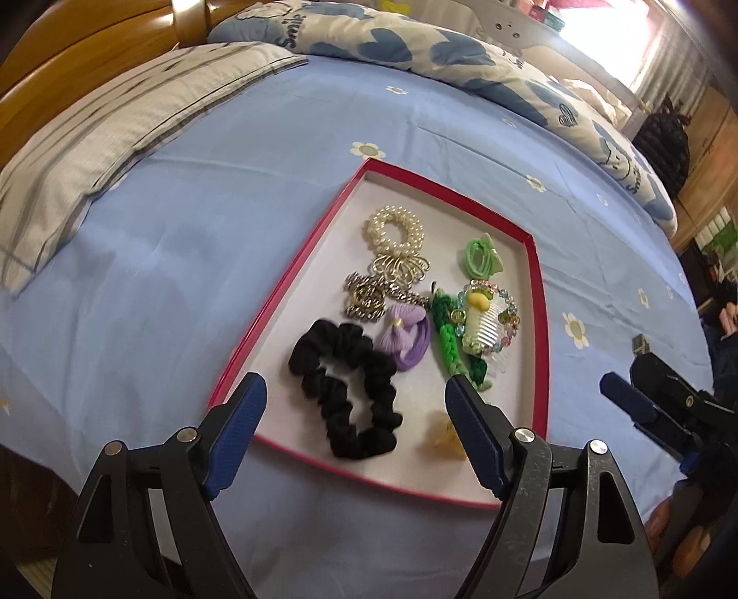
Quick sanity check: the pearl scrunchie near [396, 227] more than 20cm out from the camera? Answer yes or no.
Yes
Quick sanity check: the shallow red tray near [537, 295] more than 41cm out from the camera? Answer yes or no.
No
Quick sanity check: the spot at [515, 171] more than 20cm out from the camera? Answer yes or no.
Yes
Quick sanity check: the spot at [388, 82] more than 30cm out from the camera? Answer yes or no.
Yes
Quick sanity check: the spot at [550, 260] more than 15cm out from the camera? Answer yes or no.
Yes
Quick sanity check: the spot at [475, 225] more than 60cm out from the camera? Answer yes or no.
No
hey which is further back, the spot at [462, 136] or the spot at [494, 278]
The spot at [462, 136]
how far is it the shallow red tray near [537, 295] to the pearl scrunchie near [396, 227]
15.7cm
